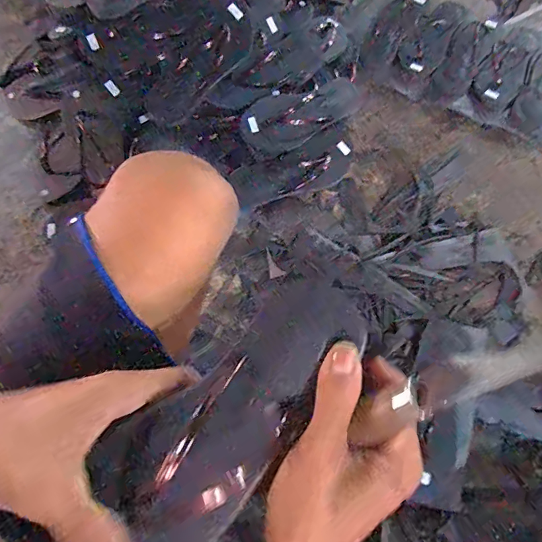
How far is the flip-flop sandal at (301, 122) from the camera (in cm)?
77.8
